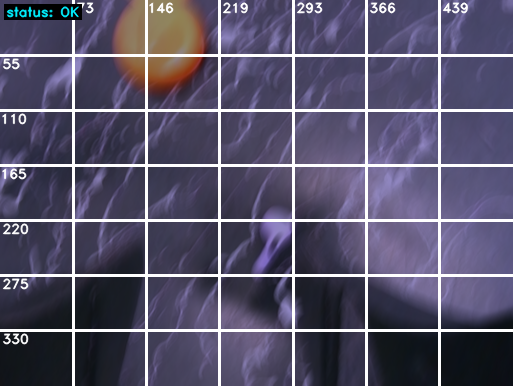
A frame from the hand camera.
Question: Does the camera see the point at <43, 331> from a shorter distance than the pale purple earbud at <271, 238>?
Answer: Yes.

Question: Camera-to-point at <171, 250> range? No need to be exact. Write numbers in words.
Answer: Twenty-one centimetres.

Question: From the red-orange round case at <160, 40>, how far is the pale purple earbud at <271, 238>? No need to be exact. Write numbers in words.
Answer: Twelve centimetres.

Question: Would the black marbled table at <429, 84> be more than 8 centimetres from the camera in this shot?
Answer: Yes.

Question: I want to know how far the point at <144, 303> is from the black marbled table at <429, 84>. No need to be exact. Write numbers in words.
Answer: Nineteen centimetres.

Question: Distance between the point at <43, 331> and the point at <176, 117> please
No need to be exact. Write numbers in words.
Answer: Sixteen centimetres.

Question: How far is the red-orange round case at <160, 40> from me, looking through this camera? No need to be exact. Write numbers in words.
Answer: Nineteen centimetres.

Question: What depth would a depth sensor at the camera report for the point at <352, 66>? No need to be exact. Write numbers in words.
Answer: Twenty centimetres.

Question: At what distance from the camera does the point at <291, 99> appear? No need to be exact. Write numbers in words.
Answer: Twenty centimetres.

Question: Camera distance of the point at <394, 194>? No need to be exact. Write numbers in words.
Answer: Nineteen centimetres.

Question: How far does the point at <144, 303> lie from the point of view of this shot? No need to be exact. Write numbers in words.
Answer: Twenty-one centimetres.

